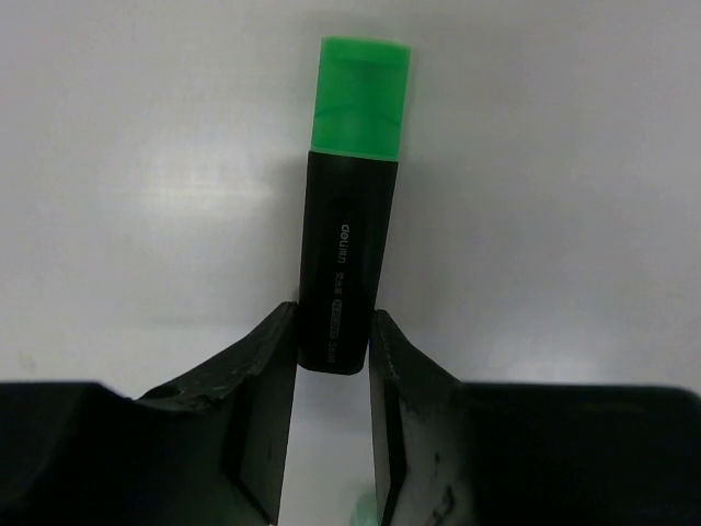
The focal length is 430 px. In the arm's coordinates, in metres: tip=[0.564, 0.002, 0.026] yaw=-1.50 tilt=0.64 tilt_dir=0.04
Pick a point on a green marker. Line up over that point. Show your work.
Green marker: pixel (364, 71)
Where the gripper would land: (333, 314)
Offset right in the image ≈ 0.009 m
Offset up in the image ≈ 0.076 m
Image right, in the arm's axes = (cos(yaw), sin(yaw)) = (cos(-1.50), sin(-1.50)) = (0.071, -0.997)
Image up, in the arm's axes = (-sin(yaw), cos(yaw)) = (0.997, 0.071)
Move = offset right × image right + offset up × image up = 0.009 × (0.071, -0.997) + 0.076 × (0.997, 0.071) = (0.076, -0.004) m
Goal = tip + move = (0.564, 0.002) + (0.076, -0.004) = (0.640, -0.002) m
Distance to move = √(0.076² + (-0.004)²) = 0.076 m
Lined up before moving (within 0.02 m)? 0.076 ≥ 0.02, so no
